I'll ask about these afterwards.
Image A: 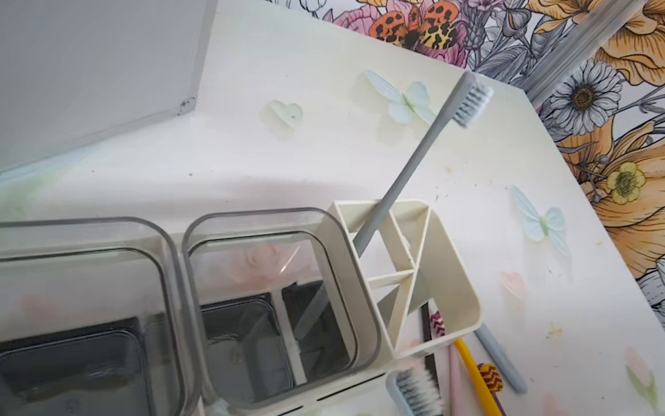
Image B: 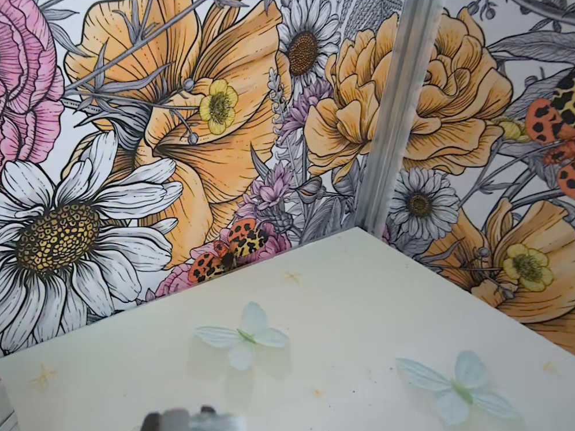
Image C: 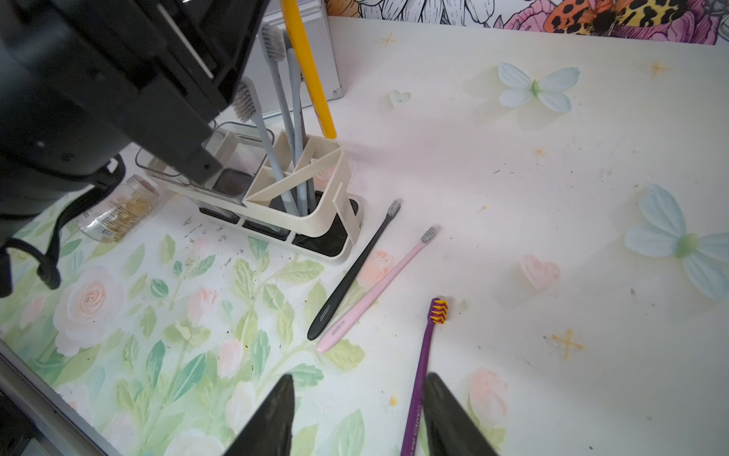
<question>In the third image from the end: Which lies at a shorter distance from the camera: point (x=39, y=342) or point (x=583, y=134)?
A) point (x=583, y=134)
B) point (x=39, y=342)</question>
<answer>B</answer>
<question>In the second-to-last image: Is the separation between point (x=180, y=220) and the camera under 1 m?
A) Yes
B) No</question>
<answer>A</answer>
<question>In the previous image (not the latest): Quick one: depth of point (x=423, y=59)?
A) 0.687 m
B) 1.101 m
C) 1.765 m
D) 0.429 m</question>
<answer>A</answer>
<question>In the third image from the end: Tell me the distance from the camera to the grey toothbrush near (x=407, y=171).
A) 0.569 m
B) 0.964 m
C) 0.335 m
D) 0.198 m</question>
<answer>D</answer>
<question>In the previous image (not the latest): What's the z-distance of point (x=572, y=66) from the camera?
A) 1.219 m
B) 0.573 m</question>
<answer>B</answer>
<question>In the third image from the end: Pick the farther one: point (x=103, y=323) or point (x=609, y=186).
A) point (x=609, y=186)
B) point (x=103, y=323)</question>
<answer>A</answer>
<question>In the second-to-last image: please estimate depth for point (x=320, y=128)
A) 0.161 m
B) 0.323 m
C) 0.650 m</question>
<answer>C</answer>
